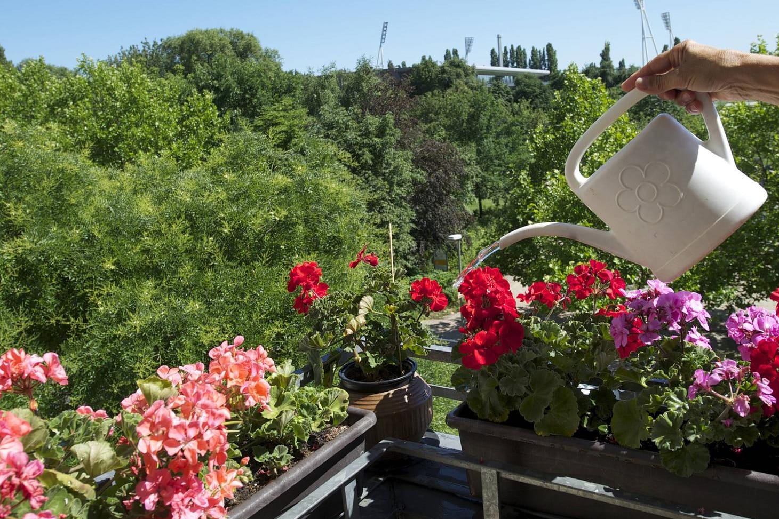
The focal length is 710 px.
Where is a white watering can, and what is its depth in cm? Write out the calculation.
Position in the image: (658, 192)
Edge pixels: (498, 242), (756, 182)
Span in pixels = √((756 - 498)² + (242 - 182)²) = 265 px
Real span ≈ 34.0 cm
Distance from the camera = focal length × real span / span in pixels = 710 × 34.0 / 265 = 91.1 cm
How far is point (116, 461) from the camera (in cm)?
87.6
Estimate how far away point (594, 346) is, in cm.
113.4
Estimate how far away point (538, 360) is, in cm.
111.9
